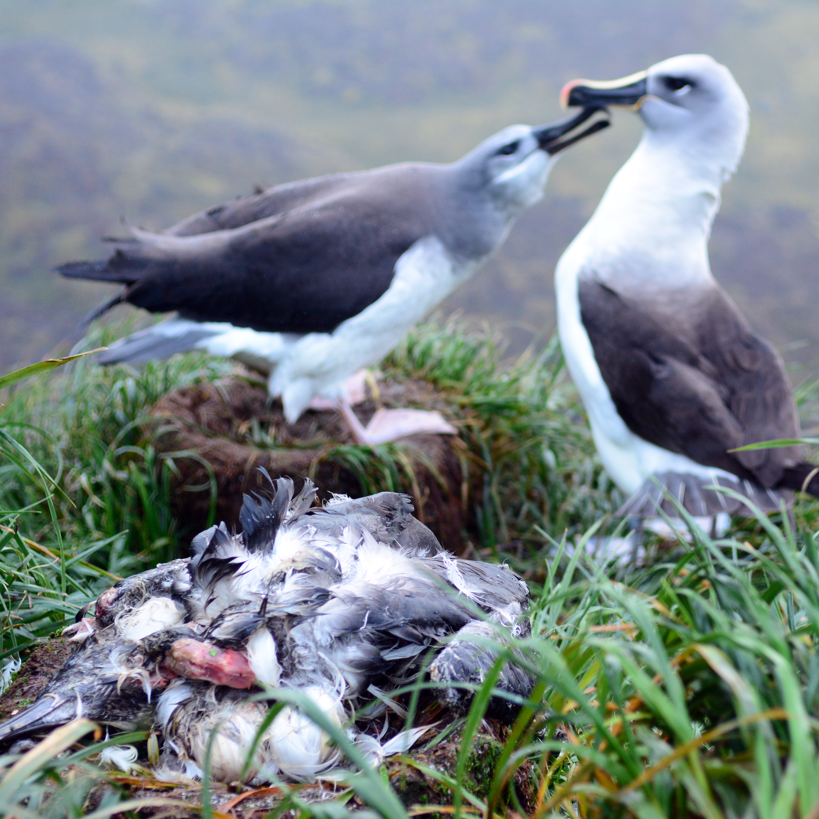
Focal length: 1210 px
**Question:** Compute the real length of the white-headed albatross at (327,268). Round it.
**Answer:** 3 ft

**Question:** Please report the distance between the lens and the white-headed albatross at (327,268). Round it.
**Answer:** 6 ft

